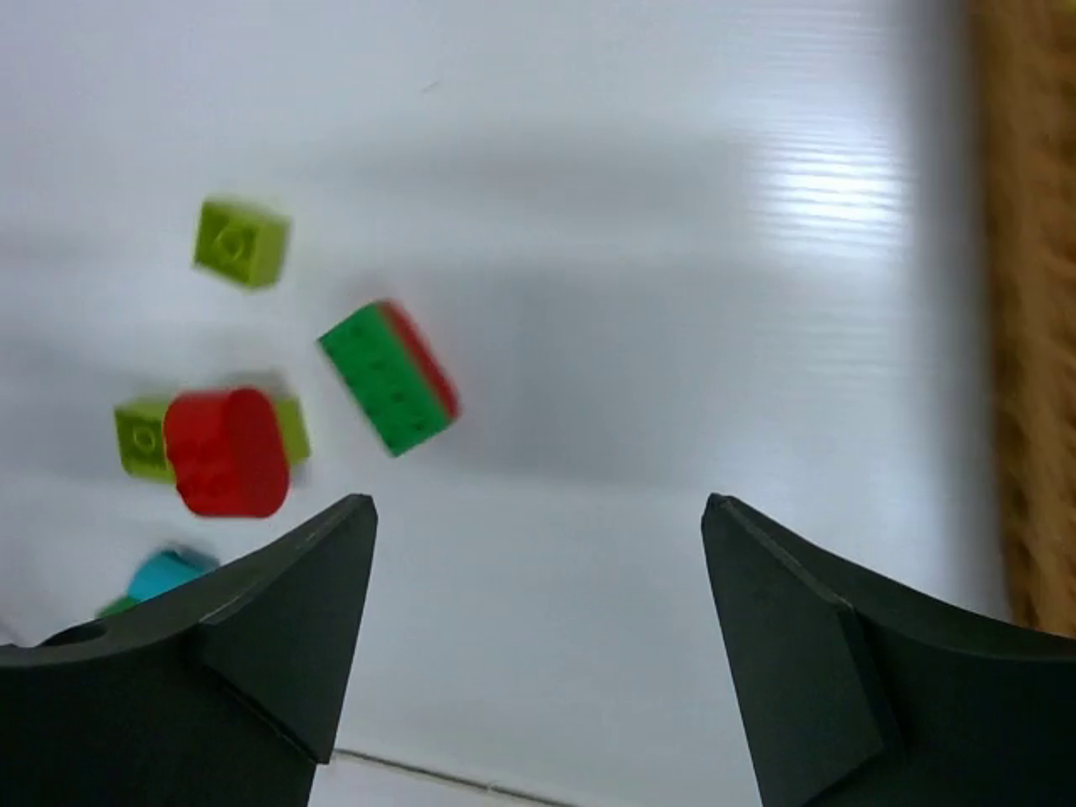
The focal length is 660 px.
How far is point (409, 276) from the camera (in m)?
0.299
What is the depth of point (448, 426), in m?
0.292
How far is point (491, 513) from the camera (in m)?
0.326
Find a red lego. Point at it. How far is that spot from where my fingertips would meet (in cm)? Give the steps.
Where the fingertips would meet: pixel (537, 508), depth ≈ 14.9 cm
Red lego: pixel (222, 432), depth ≈ 28.5 cm
Ahead = object depth - fingertip depth = 28.5 - 14.9 = 13.6 cm
Right of the fingertips ≈ -13.9 cm
Down from the fingertips ≈ -1.2 cm
Straight-line distance = sqrt(ahead^2 + right^2 + down^2) = sqrt(13.6^2 + (-13.9)^2 + (-1.2)^2) = 19.5 cm
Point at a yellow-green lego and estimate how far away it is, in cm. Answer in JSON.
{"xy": [140, 419], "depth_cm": 33.7}
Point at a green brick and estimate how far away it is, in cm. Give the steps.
Pixel: (375, 365)
Edge pixels: (345, 320), (422, 439)
Apparent size = sqrt((422 - 345)^2 + (439 - 320)^2) = 142 px
Real size ≈ 6.0 cm
Depth = focal length * real size / apparent size = 660 * 6.0 / 142 = 27.9 cm
